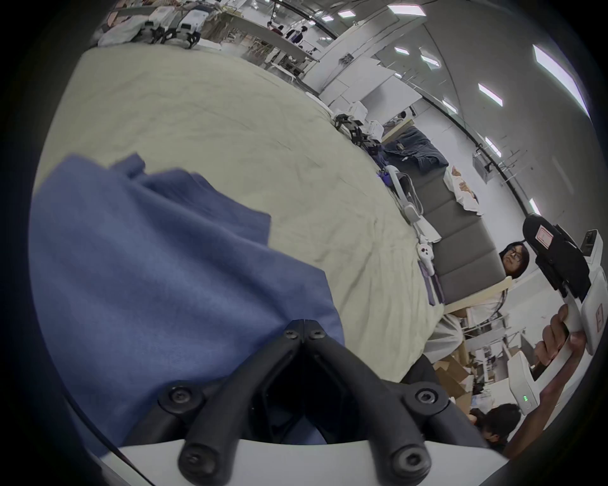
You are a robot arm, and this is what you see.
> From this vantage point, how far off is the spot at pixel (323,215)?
Roughly 244 mm.
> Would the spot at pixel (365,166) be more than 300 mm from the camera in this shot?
Yes.
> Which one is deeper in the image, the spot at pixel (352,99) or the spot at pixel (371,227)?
the spot at pixel (352,99)
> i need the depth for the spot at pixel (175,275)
Approximately 86 mm.
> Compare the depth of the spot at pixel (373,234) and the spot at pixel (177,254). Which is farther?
The spot at pixel (373,234) is the farther one.
